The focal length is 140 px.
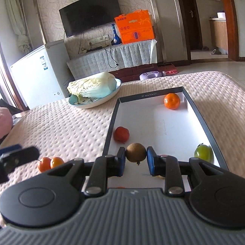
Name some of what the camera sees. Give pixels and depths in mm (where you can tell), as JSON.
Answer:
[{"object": "round brown fruit", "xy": [136, 155], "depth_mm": 120}, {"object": "shallow rectangular box", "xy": [204, 120]}, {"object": "pink quilted cover", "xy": [67, 124], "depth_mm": 413}]

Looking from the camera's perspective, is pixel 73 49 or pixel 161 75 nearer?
pixel 161 75

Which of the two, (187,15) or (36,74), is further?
(187,15)

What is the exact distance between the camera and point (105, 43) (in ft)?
6.195

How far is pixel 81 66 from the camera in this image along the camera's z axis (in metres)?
1.745

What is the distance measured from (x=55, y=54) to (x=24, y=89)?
0.773m

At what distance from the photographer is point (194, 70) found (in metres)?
1.703

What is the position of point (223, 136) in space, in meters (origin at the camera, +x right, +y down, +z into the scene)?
(0.189, 0.029, 0.215)

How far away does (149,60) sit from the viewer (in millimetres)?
1581

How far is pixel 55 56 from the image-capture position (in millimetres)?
1612

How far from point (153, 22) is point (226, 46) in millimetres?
1689

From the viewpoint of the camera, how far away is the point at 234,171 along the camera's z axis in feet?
0.504

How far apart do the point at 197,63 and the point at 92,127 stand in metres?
2.217

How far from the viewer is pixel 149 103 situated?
35.1cm

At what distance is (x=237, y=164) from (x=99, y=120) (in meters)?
0.339

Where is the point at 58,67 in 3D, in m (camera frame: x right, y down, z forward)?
(-0.902, -0.747, 1.693)

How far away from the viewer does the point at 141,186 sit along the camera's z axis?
0.196 m
